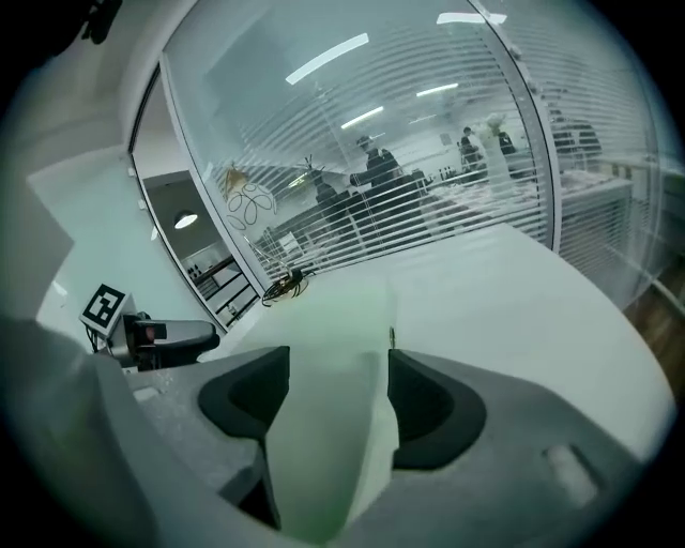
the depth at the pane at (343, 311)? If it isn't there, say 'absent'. 30.1 centimeters
